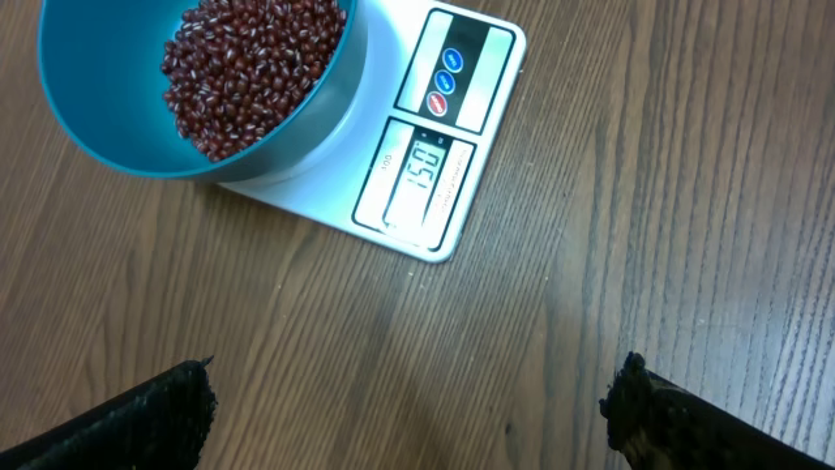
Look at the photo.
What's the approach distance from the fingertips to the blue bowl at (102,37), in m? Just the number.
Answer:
0.186
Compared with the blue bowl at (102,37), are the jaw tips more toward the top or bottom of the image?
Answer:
bottom
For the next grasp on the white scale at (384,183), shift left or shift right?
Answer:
left
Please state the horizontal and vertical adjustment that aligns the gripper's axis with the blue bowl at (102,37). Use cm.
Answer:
left 17.5, up 6.9
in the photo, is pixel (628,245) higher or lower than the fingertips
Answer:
higher
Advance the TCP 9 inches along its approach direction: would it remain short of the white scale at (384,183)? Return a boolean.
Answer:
false
